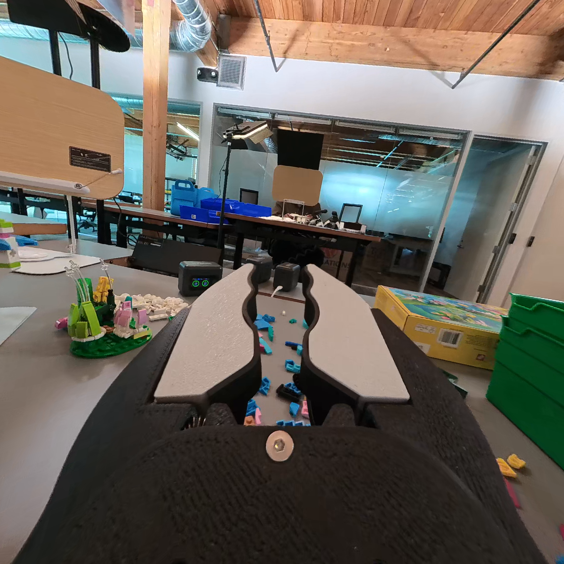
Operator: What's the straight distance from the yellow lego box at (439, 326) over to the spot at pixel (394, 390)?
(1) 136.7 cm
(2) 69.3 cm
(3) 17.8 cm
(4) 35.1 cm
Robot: (4)
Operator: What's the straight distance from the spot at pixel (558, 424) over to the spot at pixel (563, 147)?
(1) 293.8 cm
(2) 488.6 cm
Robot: (2)
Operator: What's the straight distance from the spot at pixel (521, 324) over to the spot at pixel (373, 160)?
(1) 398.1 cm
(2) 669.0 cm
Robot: (1)
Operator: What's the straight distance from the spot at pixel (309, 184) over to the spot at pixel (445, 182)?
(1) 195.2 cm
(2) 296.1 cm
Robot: (2)
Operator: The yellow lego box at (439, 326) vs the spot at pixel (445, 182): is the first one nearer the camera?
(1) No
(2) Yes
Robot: (2)
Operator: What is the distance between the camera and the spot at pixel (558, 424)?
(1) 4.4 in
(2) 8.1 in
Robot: (2)
